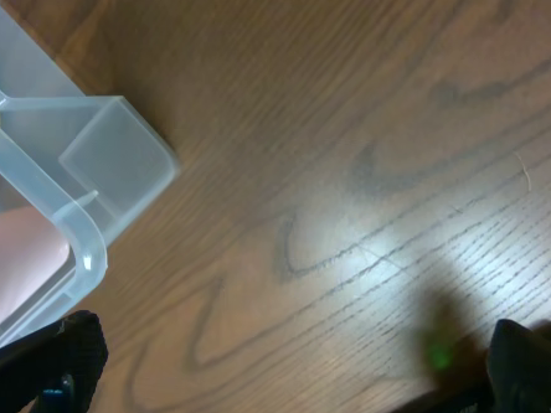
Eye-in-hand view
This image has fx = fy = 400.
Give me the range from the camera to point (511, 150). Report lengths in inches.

9.8 inches

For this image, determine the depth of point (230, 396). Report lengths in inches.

14.8 inches

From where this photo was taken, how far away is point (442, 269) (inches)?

11.3 inches

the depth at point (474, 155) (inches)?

10.0 inches

